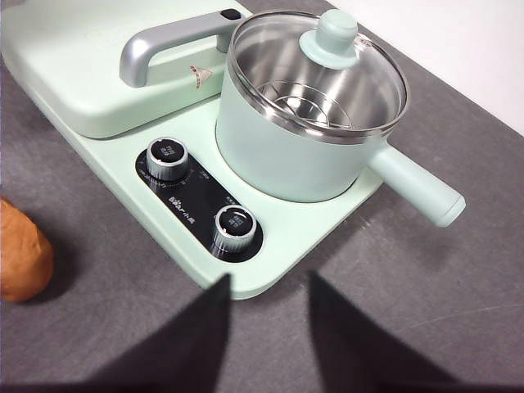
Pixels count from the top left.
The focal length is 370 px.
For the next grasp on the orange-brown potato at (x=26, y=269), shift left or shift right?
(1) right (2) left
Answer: (2) left
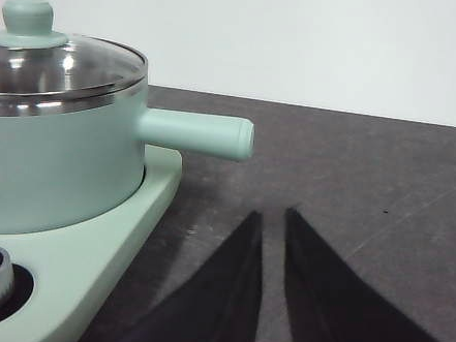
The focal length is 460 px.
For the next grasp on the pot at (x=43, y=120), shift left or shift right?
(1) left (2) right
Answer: (1) left
